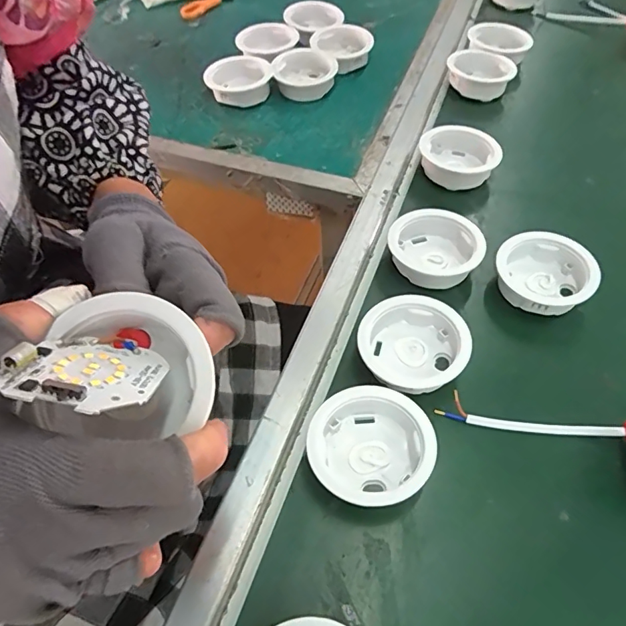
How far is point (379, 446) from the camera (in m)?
0.266
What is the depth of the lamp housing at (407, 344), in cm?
32.0
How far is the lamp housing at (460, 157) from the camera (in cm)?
43.7
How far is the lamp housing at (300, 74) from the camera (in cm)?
53.0
